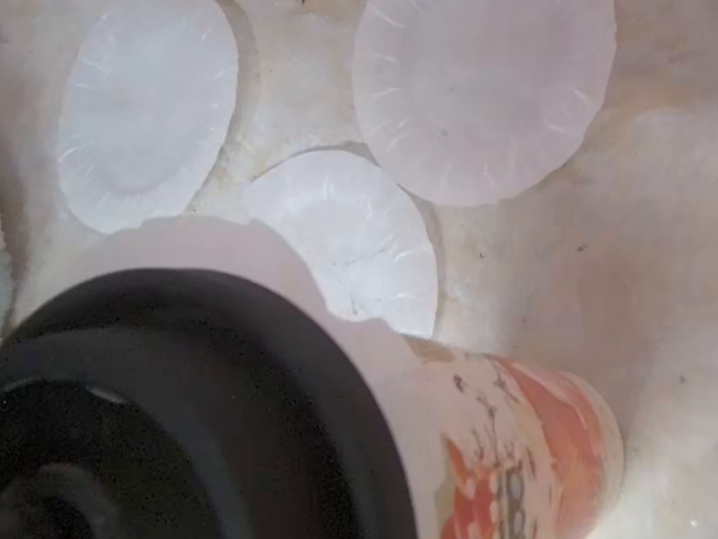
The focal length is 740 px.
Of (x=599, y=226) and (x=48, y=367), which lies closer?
(x=48, y=367)

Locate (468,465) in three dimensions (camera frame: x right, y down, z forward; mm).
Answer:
(21, 33, 133)

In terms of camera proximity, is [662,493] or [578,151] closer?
[662,493]

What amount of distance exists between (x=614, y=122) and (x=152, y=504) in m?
0.216

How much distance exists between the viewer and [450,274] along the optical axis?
29.8 centimetres

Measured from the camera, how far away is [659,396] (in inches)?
9.61

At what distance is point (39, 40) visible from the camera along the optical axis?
459mm

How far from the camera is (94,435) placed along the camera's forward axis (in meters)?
0.112

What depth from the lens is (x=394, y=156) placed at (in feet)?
1.027

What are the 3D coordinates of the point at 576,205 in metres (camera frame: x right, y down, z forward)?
(0.084, -0.023, 0.270)

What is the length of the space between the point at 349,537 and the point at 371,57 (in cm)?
25.2

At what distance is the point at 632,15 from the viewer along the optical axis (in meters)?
0.266

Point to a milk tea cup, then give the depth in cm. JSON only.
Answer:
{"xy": [523, 485], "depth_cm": 15.7}

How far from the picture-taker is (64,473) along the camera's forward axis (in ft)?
0.371

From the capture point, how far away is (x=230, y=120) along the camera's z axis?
0.363 m

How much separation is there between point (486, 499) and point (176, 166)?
28.0cm

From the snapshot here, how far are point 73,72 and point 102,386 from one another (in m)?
0.362

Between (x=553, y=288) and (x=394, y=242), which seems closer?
(x=553, y=288)
